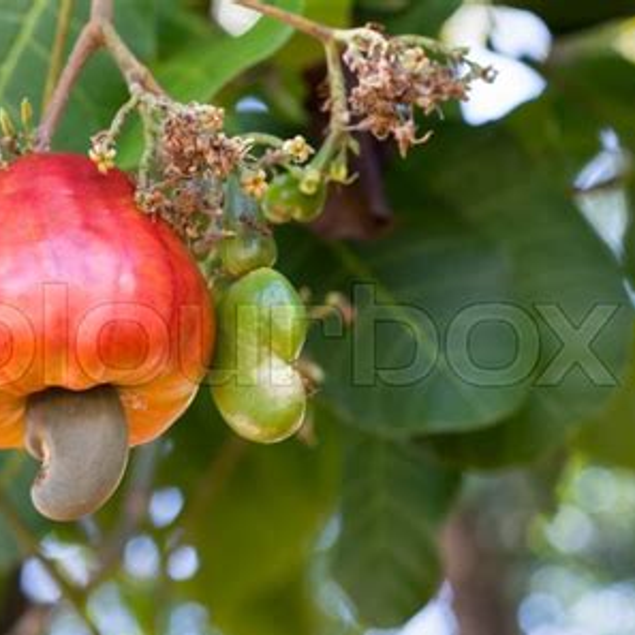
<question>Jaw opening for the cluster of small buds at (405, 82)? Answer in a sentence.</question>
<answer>From the image, the width of the cluster of small buds at (405, 82) is estimated at 1.1 inches.</answer>
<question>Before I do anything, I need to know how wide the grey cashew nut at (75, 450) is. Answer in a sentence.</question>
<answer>For the grey cashew nut at (75, 450), the width is 0.8 inches.</answer>
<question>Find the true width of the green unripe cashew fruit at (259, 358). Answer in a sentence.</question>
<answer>To grasp the green unripe cashew fruit at (259, 358), the gripper must open about 0.6 inches.</answer>
